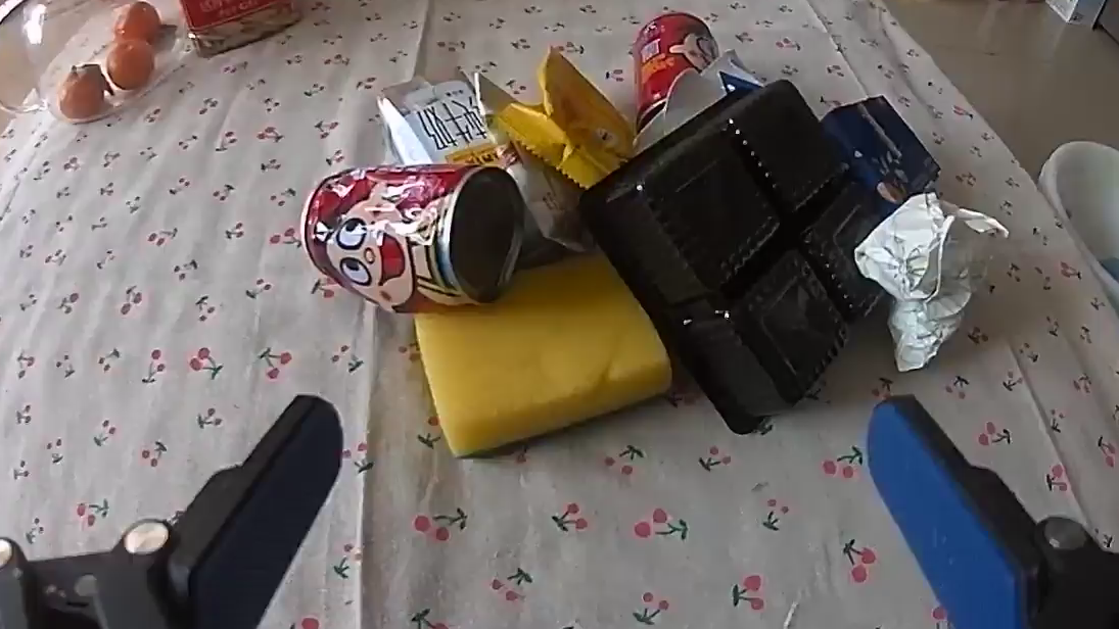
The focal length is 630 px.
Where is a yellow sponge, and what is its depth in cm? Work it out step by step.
Position in the image: (563, 350)
Opposite edges: (430, 387), (645, 315)
Span in pixels = sqrt((645 - 430)^2 + (387 - 315)^2) = 227 px
True span ≈ 8.3 cm
Distance = focal length * true span / span in pixels = 630 * 8.3 / 227 = 23.0 cm
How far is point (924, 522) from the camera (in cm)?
7.9
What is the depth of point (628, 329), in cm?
23.0
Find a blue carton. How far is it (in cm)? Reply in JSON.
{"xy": [881, 147], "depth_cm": 28.8}
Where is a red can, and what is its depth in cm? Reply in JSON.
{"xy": [426, 235], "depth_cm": 20.8}
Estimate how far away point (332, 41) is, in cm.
39.6
